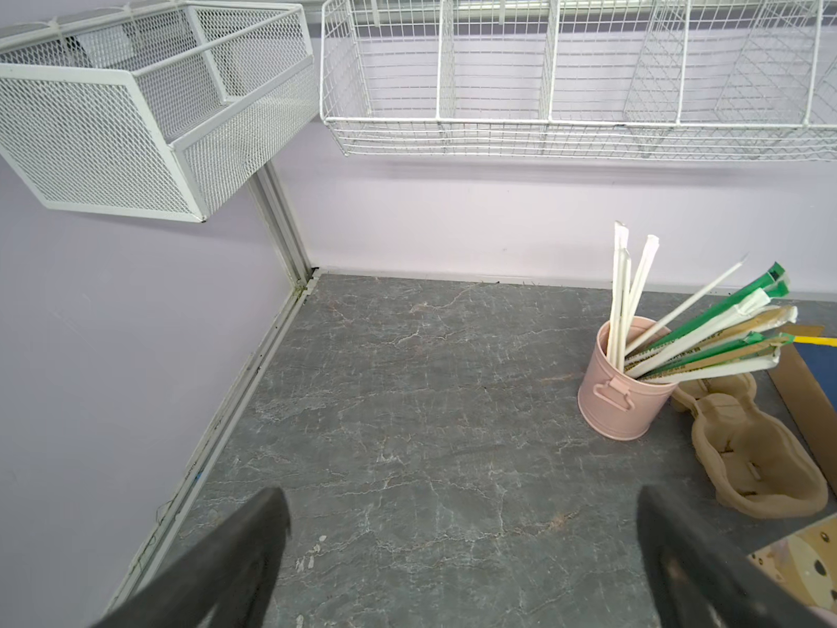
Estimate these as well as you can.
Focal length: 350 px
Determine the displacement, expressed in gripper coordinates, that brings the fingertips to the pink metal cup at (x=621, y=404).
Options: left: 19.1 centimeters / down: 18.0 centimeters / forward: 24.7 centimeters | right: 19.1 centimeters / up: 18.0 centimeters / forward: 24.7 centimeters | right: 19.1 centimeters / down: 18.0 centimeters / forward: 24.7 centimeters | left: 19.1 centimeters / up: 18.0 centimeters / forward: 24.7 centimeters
right: 19.1 centimeters / down: 18.0 centimeters / forward: 24.7 centimeters
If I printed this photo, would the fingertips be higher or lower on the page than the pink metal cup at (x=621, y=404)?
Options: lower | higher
lower
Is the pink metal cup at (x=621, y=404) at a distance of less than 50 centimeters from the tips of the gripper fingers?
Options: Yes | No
Yes
